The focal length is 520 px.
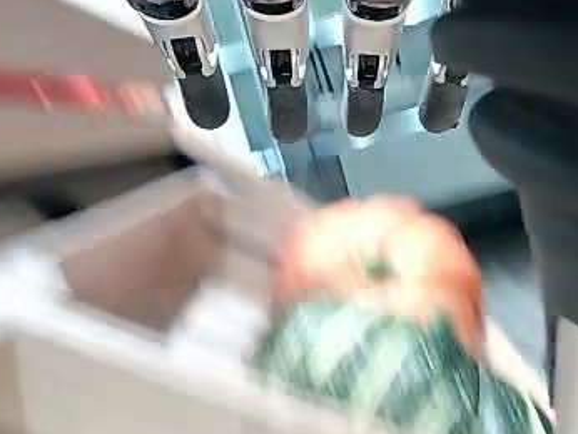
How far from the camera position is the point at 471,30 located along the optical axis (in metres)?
0.063

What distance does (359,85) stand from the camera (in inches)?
6.95

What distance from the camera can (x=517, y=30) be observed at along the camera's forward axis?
0.058 metres

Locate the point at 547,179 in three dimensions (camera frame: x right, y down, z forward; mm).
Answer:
(33, -5, 65)

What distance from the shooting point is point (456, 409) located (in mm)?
280

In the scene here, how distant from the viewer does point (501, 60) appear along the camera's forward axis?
0.061 meters

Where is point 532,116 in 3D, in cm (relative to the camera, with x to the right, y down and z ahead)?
(3.1, -1.3, 6.5)

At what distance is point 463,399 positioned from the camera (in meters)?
0.284

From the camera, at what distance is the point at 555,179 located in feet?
0.210

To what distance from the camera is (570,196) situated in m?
0.063

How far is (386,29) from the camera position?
0.504ft
